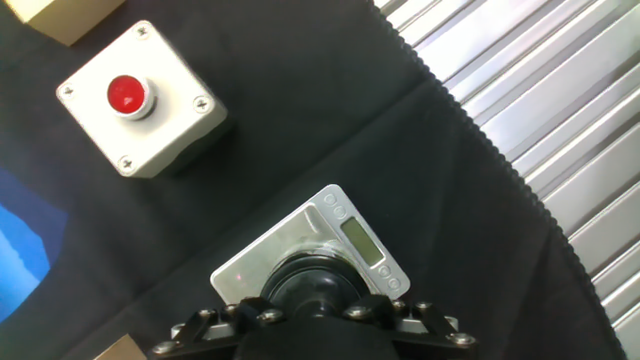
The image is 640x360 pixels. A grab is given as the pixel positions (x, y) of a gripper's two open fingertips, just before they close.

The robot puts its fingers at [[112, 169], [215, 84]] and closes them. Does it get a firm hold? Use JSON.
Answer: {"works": true}

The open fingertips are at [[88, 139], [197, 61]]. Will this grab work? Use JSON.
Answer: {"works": true}

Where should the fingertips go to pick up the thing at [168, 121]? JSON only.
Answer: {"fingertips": [[92, 145], [198, 62]]}

